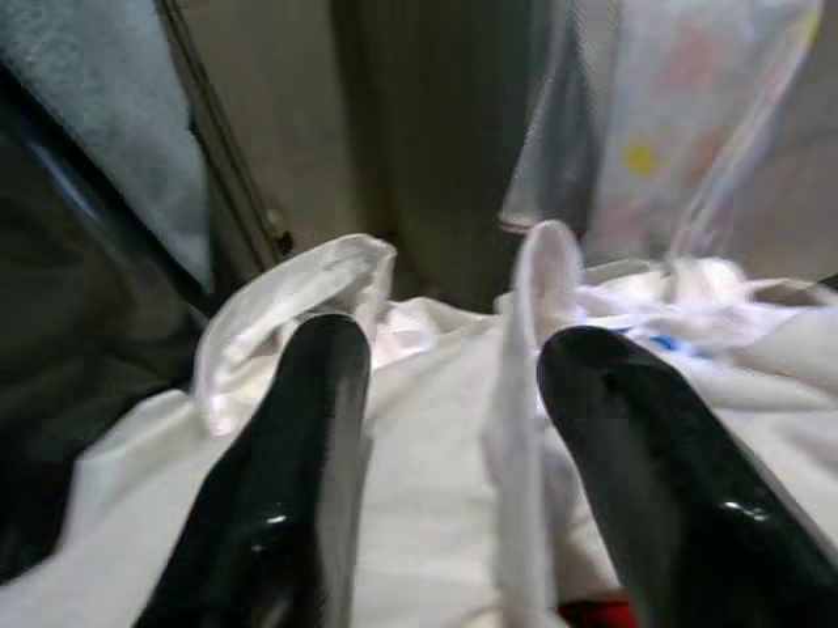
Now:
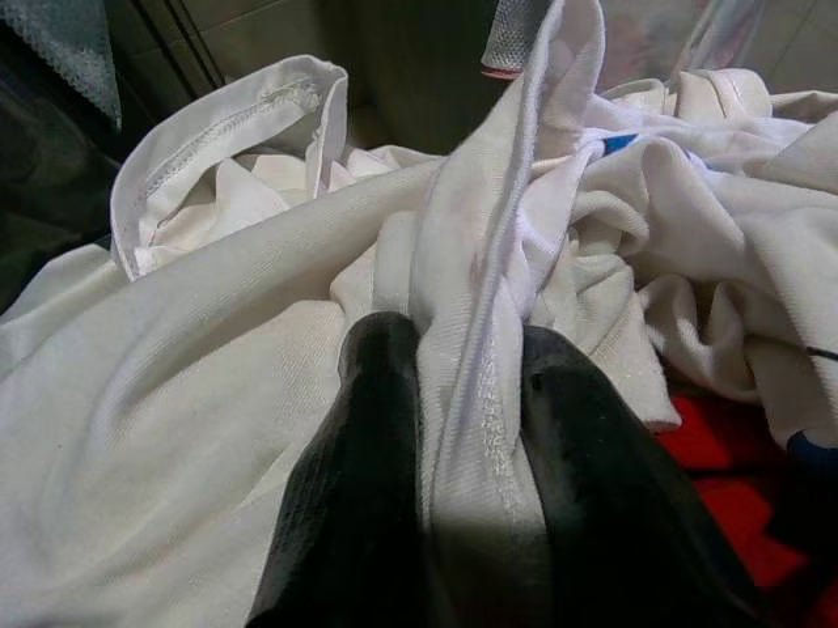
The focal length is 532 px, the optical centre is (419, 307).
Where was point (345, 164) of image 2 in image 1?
[385, 319]
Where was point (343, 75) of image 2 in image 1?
[391, 250]
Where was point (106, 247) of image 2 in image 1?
[186, 393]
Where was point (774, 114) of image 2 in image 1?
[751, 303]
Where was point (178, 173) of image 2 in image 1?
[250, 330]
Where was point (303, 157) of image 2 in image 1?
[350, 315]
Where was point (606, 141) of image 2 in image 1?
hidden
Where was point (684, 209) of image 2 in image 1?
hidden
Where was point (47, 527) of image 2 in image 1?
out of view
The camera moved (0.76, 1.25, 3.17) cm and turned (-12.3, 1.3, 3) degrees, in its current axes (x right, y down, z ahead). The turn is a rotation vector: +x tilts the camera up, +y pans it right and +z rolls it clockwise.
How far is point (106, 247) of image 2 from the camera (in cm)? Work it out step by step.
Same point in image 1: (186, 393)
Lens distortion: small
With the camera's turn undone = (186, 393) rotated by (12.3, -1.3, -3) degrees = (177, 291)
Disparity in x = 177 − 106 = 71 px
Pixels from centre = 177 − 419 = -242 px
Depth = (focal length × move right − pixels from centre × move ahead) ÷ disparity = (532 × 0.76 − (-242) × 3.17) ÷ 71 = (404.32 − (-767.14)) ÷ 71 = 1171.46 ÷ 71 = 16.5 cm
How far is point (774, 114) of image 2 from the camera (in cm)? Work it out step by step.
Same point in image 1: (751, 303)
Lens distortion: small
With the camera's turn undone = (751, 303) rotated by (12.3, -1.3, -3) degrees = (740, 170)
Disparity in y = 170 − 114 = 56 px
Pixels from centre = 170 − 307 = -137 px
Depth = (focal length × move down − pixels from centre × move ahead) ÷ disparity = (532 × 1.25 − (-137) × 3.17) ÷ 56 = (665 − (-434.29)) ÷ 56 = 1099.29 ÷ 56 = 19.6 cm
